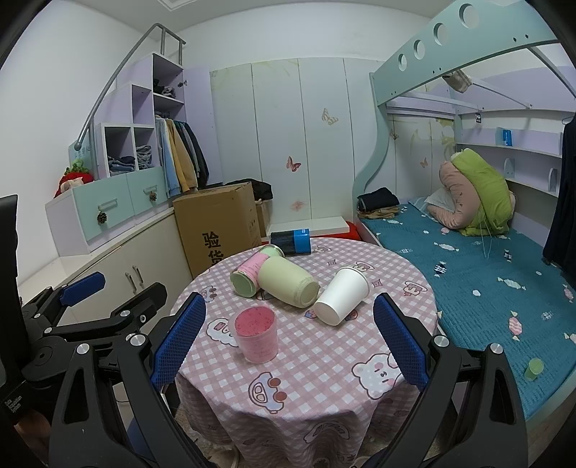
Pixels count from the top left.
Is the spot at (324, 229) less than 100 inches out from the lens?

Yep.

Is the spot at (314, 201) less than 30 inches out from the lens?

Nope.

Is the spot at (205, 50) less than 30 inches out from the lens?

Nope.

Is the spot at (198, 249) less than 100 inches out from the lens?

Yep.

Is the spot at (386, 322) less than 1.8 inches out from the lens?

Nope.

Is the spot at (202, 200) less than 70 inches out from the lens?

Yep.

